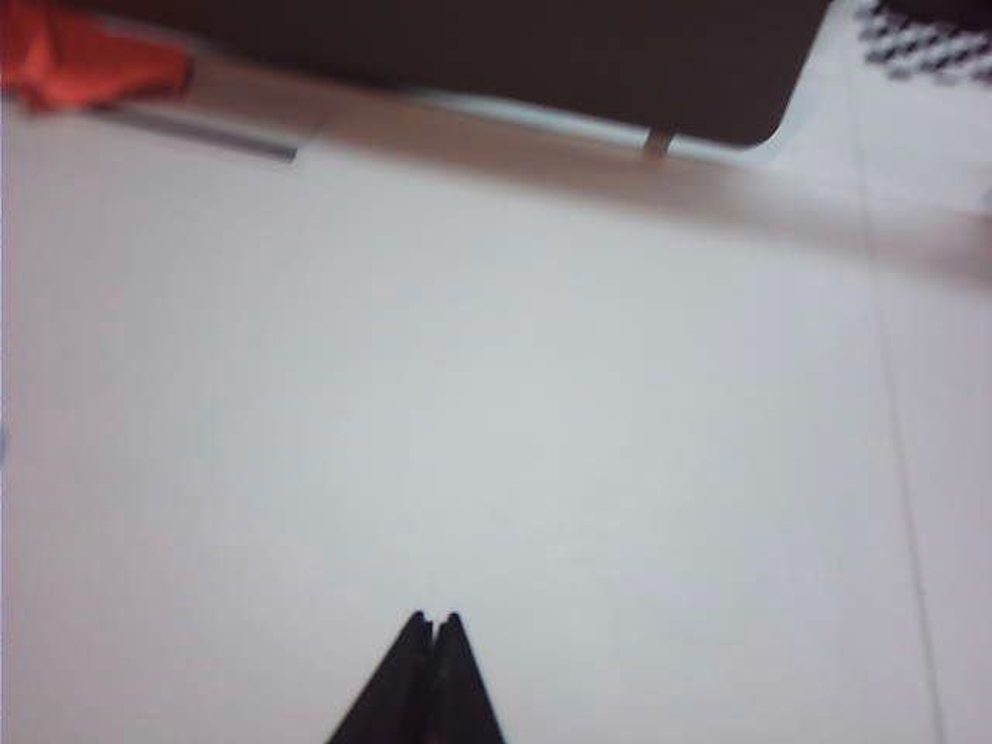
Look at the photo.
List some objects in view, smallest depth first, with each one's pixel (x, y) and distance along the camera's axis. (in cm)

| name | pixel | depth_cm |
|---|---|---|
| black flat panel | [719, 70] | 61.0 |
| red cloth | [55, 58] | 67.4 |
| black white checkered board | [905, 47] | 89.2 |

